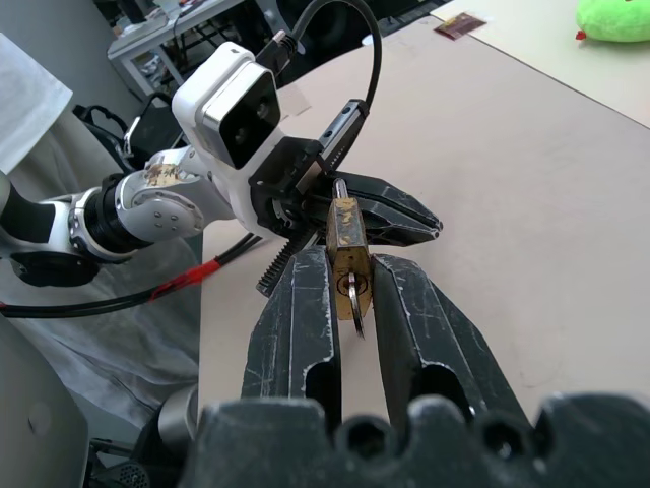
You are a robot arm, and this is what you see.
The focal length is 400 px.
What's the length of the vector from pixel (572, 337) to the small brass padlock at (346, 234)? Round it.

~18 cm

How much distance separates the camera from the small brass padlock at (346, 234)? Round it.

~10 cm

Let me know the depth of pixel (485, 153). Round it.

~34 cm

